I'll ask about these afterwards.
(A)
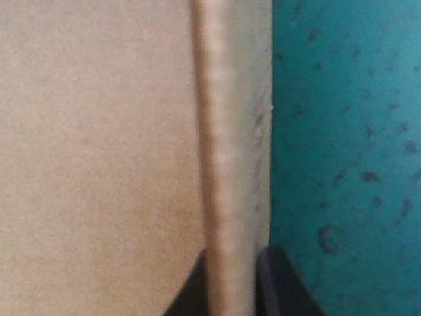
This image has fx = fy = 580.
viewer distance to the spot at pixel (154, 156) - 16.5 cm
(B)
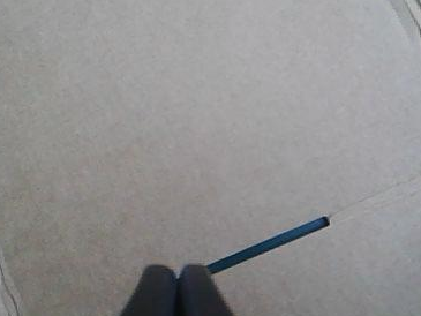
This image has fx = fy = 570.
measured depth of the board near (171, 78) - 21.2 cm
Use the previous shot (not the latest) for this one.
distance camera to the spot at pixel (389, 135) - 17.5 cm
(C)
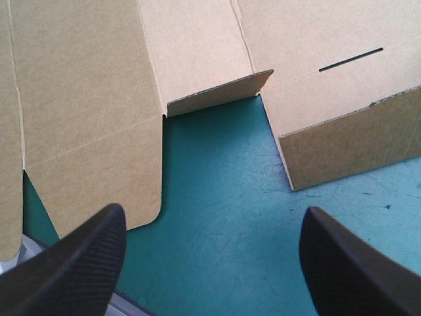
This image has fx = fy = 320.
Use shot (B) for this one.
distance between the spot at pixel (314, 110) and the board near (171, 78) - 5.3 cm
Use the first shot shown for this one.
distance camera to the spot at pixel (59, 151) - 17.0 cm
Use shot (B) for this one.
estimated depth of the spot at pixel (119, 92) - 21.2 cm
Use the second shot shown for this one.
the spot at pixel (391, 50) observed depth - 20.8 cm
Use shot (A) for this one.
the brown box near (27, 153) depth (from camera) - 17.3 cm
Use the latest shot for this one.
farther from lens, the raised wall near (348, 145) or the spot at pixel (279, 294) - the spot at pixel (279, 294)
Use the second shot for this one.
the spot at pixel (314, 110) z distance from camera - 20.9 cm
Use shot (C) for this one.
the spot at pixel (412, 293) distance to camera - 6.9 cm
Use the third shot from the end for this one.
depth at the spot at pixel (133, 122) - 16.4 cm
